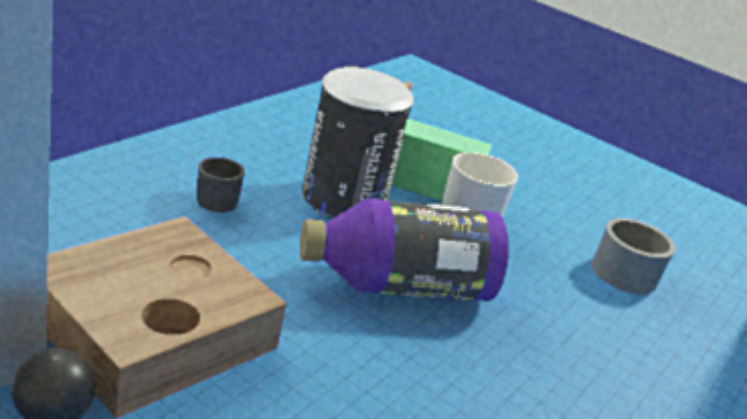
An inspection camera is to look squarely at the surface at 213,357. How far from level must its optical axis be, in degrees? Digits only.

0

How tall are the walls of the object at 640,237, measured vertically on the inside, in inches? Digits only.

1.3

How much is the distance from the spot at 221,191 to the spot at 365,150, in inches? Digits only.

4.6

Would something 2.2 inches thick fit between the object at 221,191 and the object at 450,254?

yes

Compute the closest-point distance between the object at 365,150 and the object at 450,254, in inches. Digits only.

1.9

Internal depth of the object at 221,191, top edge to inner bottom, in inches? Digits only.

1.0

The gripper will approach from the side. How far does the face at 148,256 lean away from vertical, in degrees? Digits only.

90

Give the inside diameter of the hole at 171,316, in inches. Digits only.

1.4

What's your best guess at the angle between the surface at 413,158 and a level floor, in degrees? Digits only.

90

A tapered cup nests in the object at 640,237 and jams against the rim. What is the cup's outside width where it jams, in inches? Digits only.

2.0

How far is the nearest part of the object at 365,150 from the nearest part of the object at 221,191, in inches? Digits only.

2.1

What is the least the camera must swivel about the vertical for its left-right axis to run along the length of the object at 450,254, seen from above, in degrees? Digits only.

10

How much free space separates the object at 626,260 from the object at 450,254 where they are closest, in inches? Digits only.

4.7

